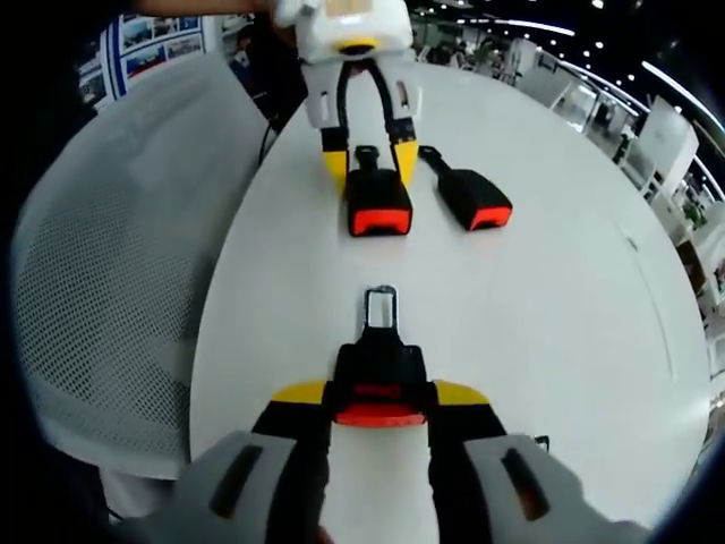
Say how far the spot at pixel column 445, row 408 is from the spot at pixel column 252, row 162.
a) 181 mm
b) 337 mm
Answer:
b
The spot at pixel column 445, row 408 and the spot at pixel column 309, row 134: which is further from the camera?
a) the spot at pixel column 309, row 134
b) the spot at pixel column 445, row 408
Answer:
a
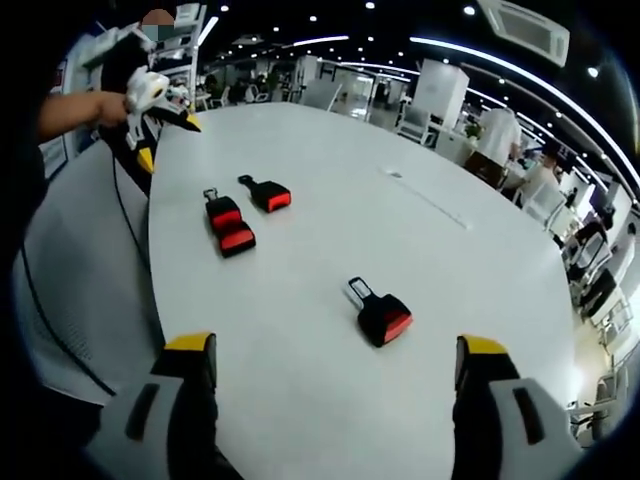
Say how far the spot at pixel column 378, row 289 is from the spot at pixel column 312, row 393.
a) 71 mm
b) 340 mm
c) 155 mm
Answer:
c
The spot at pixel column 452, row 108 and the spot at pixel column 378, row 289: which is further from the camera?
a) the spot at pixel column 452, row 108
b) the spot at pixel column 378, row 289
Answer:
a
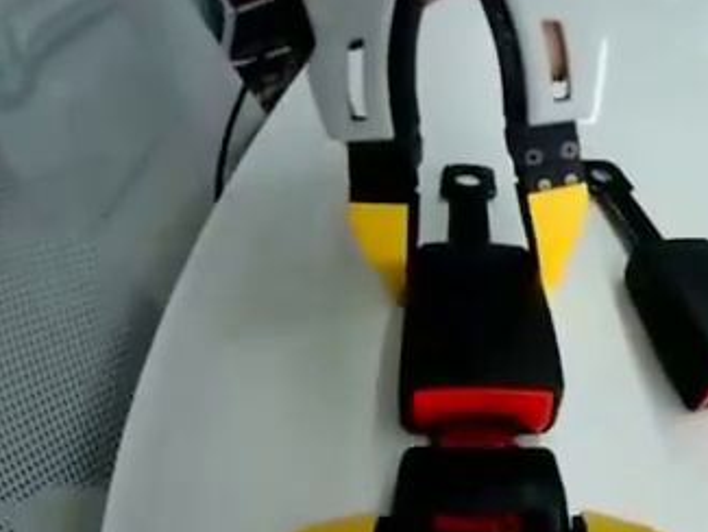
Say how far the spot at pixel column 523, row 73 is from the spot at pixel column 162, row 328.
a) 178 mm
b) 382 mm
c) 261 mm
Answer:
a
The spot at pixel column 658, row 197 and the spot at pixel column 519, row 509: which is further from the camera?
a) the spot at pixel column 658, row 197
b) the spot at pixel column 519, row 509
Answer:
a
